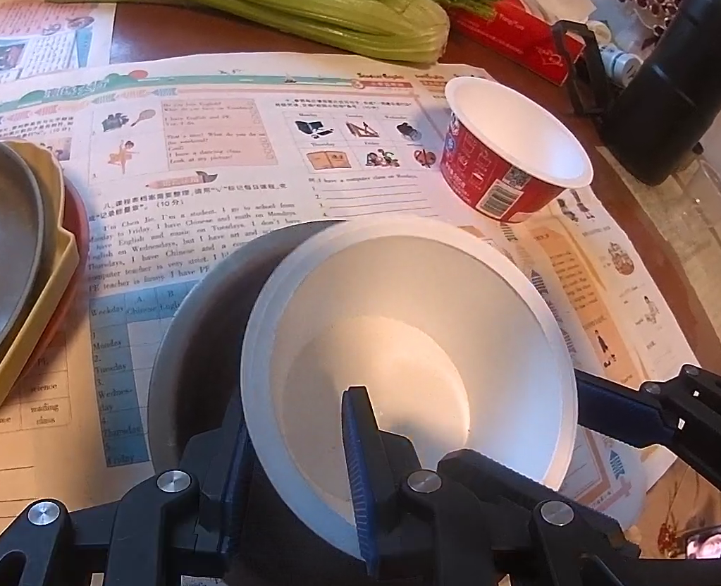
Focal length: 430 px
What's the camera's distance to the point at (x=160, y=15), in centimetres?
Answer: 30.4 centimetres
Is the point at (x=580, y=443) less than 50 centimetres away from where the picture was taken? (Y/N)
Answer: Y
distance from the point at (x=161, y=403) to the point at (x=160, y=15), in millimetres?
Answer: 361 millimetres
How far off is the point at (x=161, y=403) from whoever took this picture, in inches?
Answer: 4.5 inches
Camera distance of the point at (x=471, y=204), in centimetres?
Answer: 26.5 centimetres
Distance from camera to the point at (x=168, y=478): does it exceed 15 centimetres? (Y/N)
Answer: N
